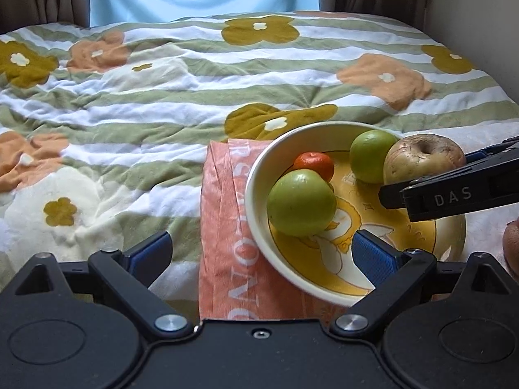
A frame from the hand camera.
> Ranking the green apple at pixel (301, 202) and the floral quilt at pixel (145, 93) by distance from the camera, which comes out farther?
the floral quilt
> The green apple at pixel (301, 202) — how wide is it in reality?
5.6 centimetres
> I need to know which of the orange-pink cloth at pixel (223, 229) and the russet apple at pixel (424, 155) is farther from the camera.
the orange-pink cloth
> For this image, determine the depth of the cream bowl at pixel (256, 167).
27.6 centimetres
